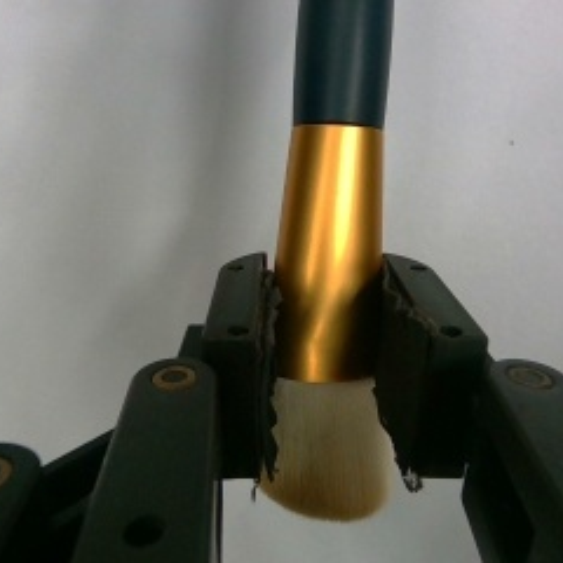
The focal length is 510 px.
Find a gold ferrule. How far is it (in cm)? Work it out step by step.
Position in the image: (327, 259)
Edges: (328, 125), (328, 381)
Span in the image = 381 − 125 = 256 px
Real span ≈ 4.7 cm
Distance from the camera = focal length × real span / span in the image = 510 × 4.7 / 256 = 9.4 cm
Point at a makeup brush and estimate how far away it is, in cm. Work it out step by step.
Position in the image: (327, 484)
Edges: (278, 255), (381, 261)
Span in the image = √((381 − 278)² + (261 − 255)²) = 103 px
Real span ≈ 2.0 cm
Distance from the camera = focal length × real span / span in the image = 510 × 2.0 / 103 = 9.9 cm
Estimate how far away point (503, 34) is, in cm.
14.4
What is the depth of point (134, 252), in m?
0.17
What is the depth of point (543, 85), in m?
0.15
